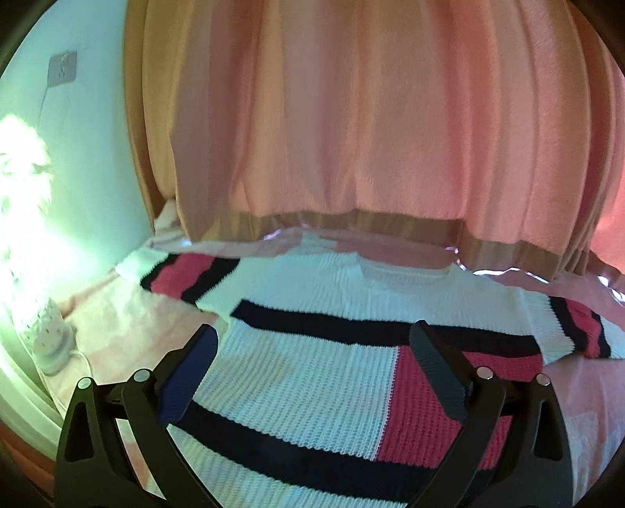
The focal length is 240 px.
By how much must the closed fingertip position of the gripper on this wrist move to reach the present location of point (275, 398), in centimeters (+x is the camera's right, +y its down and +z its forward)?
(-3.8, 11.9, 9.9)

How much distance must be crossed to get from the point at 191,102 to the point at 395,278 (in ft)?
1.563

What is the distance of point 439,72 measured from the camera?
0.892 feet

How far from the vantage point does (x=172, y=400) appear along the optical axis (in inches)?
2.50

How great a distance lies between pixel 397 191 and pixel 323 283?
0.743ft

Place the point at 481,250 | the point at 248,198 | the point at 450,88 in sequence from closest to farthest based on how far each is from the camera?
the point at 450,88 → the point at 481,250 → the point at 248,198

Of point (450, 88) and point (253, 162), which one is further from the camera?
point (253, 162)

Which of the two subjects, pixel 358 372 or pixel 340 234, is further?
pixel 340 234

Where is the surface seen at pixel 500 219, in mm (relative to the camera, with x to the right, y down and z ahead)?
(345, -68, 335)

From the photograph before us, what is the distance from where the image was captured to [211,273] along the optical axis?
1.437 ft

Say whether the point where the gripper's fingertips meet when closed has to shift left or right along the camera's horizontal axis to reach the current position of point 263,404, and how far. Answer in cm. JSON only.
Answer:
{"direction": "left", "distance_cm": 5.1}

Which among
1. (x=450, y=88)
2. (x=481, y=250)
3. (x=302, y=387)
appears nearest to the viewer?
(x=302, y=387)

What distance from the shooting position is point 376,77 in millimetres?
314

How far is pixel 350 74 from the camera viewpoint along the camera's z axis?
0.325 metres

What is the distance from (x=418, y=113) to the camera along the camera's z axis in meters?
0.332

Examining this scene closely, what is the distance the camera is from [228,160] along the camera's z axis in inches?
17.54

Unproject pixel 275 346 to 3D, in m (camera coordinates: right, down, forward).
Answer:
(-0.045, 0.115, 0.294)

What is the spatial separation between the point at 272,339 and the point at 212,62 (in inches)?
18.42

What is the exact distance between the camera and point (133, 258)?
1.646 feet

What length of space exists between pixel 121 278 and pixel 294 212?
0.440m

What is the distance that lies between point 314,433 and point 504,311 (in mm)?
346

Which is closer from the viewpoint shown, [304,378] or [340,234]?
[304,378]

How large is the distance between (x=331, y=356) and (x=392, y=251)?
11.04 inches

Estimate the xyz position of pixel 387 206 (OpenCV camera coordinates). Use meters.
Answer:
(0.153, -0.102, 0.460)

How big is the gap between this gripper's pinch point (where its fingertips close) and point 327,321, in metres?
0.207

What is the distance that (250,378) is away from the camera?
0.829 feet

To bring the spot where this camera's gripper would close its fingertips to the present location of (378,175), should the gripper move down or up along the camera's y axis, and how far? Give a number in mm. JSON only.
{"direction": "up", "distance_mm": 188}
